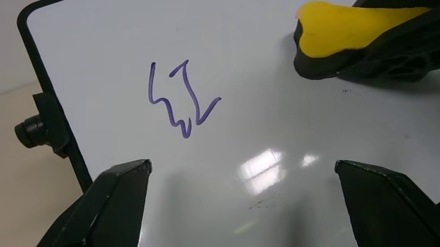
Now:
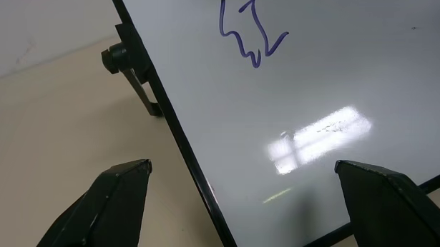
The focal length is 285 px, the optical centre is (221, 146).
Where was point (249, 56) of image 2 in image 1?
[179, 125]
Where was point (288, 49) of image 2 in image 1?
[220, 116]
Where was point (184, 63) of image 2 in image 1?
[109, 135]
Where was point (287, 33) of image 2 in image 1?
[220, 98]
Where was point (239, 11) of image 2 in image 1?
[169, 76]
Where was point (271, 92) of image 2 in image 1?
[202, 165]
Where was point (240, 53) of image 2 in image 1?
[169, 122]
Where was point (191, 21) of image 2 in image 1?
[118, 88]
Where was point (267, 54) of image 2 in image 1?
[198, 123]
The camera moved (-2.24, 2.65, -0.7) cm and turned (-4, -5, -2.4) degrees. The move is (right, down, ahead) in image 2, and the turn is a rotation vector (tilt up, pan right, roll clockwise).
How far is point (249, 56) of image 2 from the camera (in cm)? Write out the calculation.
Match in image 1: (179, 125)
Lens distortion: small
Corrected for the turn = (179, 125) rotated by (4, 5, 2.4) degrees = (205, 104)
Parallax in y = 104 - 56 = 48 px
Pixels from centre = 104 - 146 = -42 px
Depth = (focal length × move down - pixels from centre × move ahead) / parallax = (285 × 2.65 - (-42) × (-0.7)) / 48 = (755.25 - 29.4) / 48 = 725.85 / 48 = 15.1 cm
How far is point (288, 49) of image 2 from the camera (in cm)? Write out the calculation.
Match in image 1: (220, 116)
Lens distortion: small
Corrected for the turn = (220, 116) rotated by (4, 5, 2.4) degrees = (247, 96)
Parallax in y = 96 - 49 = 47 px
Pixels from centre = 96 - 146 = -50 px
Depth = (focal length × move down - pixels from centre × move ahead) / parallax = (285 × 2.65 - (-50) × (-0.7)) / 47 = (755.25 - 35) / 47 = 720.25 / 47 = 15.3 cm
